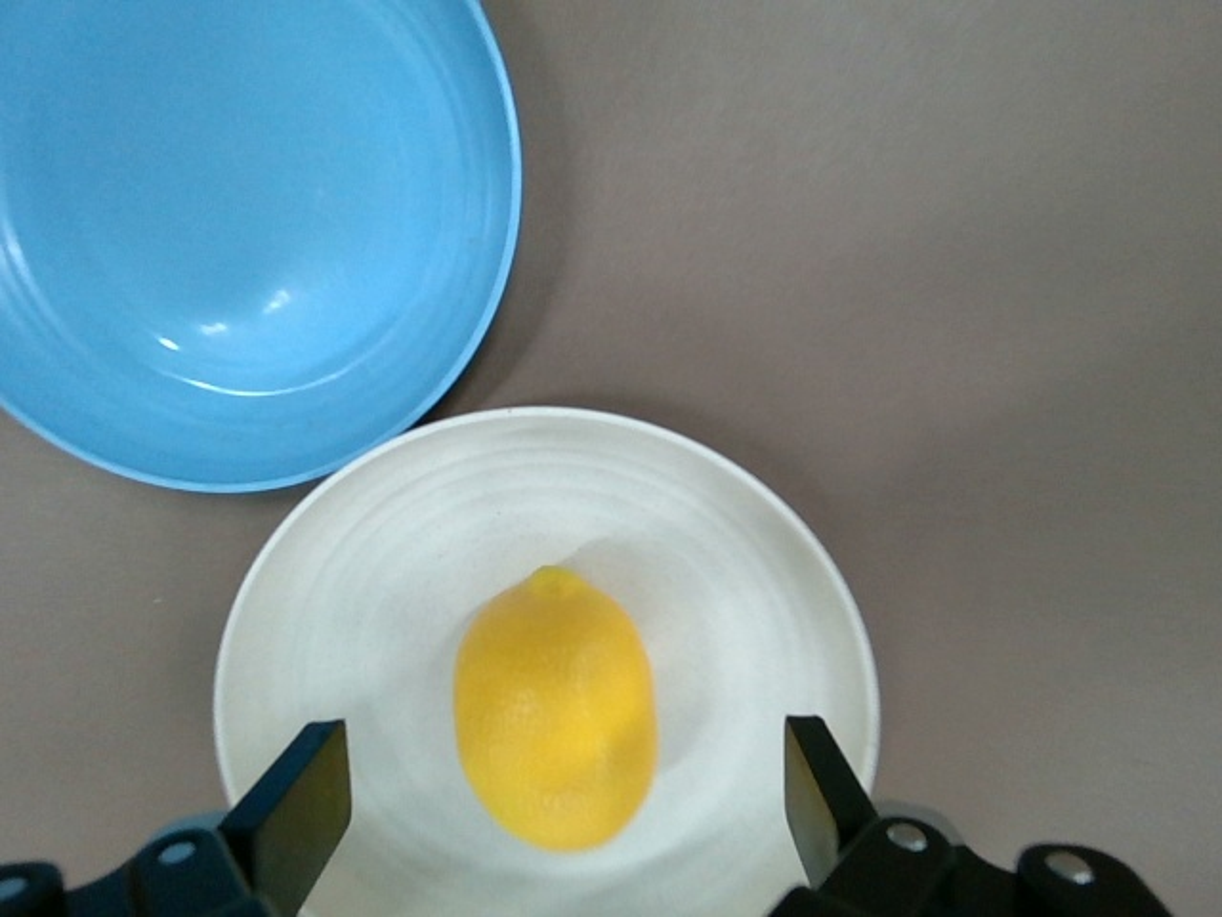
**Question:** Looking at this photo's reflection in a mirror, which side of the picture is the plate at x=363, y=593 on, left or right?
**Answer:** right

**Question:** If an object sitting exactly at the photo's centre swapped places with the plate at x=363, y=593, which way would the plate at x=363, y=593 move, right or left?
**Answer:** right

